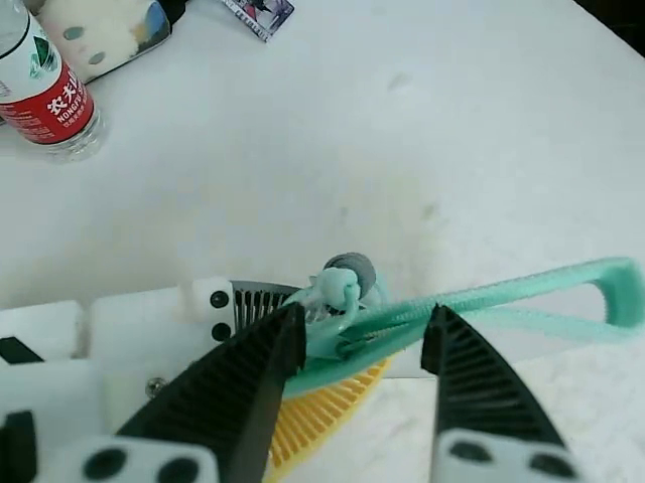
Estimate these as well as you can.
In this picture, how far from the camera is the red label at (71, 109) in m?
0.342
Point (602, 377) and point (287, 162): which is further from the camera?
point (287, 162)
Compute the depth of point (453, 116) in camera coordinates. (in m)
0.405
What is the depth value of point (169, 39) in m?
0.438
Point (32, 195) — depth in m?
0.384
Distance from camera to point (240, 188): does it exceed 0.8m?
no
